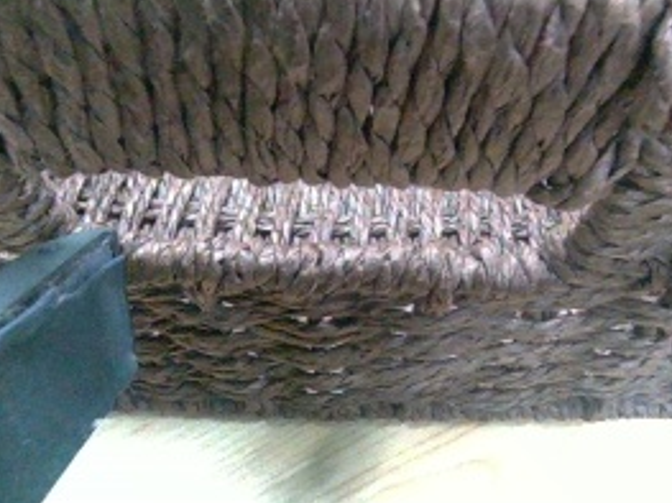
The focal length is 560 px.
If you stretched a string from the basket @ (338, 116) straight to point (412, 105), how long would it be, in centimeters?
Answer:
Around 0.9 cm.
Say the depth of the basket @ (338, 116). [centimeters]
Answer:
Depth: 7.0 cm.
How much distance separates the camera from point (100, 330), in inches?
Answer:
Approximately 3.2 in.
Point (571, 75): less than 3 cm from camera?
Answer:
No
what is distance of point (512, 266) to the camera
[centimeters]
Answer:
10.8 cm, roughly.
